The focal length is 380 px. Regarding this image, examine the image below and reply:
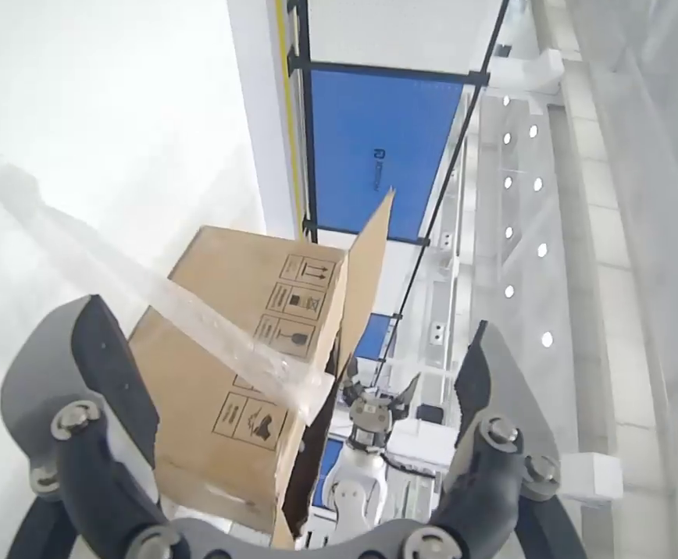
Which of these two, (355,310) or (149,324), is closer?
(149,324)

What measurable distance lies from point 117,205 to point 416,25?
7.575ft

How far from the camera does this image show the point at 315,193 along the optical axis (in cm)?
319.4

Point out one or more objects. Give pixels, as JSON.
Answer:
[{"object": "box", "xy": [223, 361]}]

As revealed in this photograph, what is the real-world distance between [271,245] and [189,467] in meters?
0.22

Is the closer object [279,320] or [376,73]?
[279,320]

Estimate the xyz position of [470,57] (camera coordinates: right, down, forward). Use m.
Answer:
(0.718, -1.222, 2.182)

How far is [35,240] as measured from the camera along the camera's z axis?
7.75 inches

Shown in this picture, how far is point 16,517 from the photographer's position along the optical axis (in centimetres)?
20.0

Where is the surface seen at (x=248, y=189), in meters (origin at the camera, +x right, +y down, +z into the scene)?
(-0.124, -0.124, 0.510)

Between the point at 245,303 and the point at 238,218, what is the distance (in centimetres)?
20.4

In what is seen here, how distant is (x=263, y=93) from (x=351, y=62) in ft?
2.02

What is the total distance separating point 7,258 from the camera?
181 mm

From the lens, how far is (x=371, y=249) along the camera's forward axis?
465 mm

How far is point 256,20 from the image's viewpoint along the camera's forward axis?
1.77 metres

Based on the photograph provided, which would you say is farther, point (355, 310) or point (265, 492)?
point (355, 310)

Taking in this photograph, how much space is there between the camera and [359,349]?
5632mm

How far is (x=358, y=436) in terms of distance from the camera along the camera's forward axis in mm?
617
